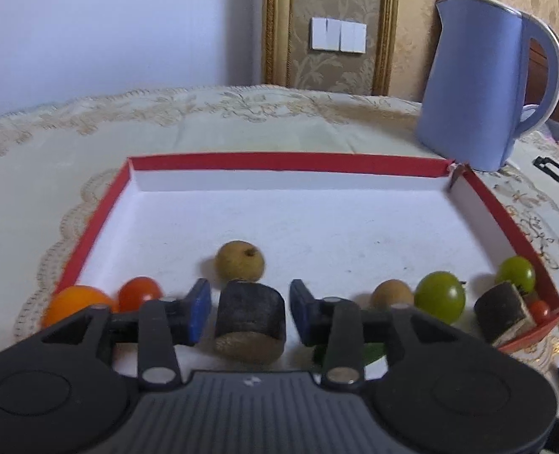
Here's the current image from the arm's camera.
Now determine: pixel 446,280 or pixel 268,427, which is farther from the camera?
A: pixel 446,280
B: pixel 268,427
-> A
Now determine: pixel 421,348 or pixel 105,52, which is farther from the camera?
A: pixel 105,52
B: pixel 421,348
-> A
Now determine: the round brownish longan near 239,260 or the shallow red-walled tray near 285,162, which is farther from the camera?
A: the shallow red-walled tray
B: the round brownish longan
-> A
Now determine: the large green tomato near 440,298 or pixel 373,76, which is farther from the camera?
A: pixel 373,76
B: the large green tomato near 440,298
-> A
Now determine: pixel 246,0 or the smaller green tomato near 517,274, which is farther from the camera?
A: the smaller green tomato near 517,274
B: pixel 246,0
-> B
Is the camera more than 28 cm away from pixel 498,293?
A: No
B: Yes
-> A
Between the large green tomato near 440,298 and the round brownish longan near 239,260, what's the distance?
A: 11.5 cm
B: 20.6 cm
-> A
